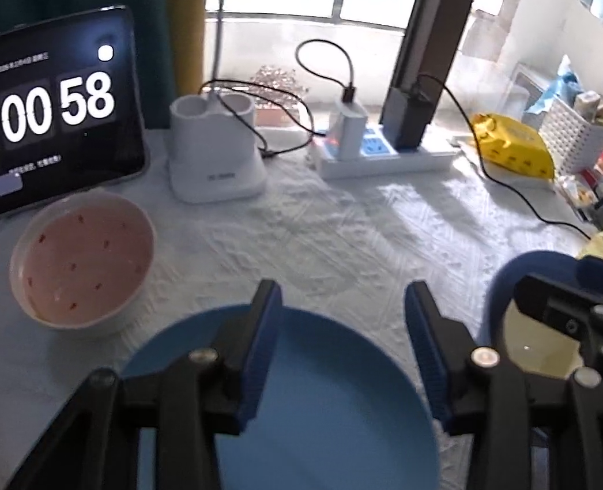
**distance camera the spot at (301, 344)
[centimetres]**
23.4cm

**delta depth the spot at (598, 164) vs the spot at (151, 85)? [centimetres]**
14.7cm

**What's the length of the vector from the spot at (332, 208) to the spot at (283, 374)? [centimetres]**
18.5cm

